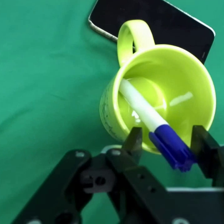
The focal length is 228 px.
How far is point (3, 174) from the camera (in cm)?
23.2
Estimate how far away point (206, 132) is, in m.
0.152
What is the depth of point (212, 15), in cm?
29.6
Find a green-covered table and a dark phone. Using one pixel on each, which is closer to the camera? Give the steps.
Green-covered table: pixel (4, 78), depth ≈ 23.7 cm
Dark phone: pixel (174, 28), depth ≈ 27.7 cm
Compare the depths: 23.7 < 27.7
Closer: green-covered table
